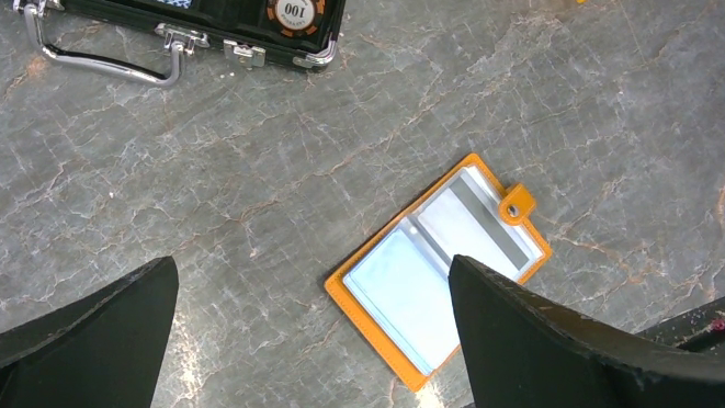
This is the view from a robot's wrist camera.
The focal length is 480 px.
Question: Exercise: find the lateral displacement from the fingertips to the orange folding card holder seen at (516, 205). Use centimeters. Answer in JSON. Use signs: + is right.
Answer: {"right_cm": 14.8}

Question: How far does the hand have to reach forward to get level with the orange folding card holder seen at (516, 205)? Use centimeters. Answer in JSON.
Answer: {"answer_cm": 14.4}

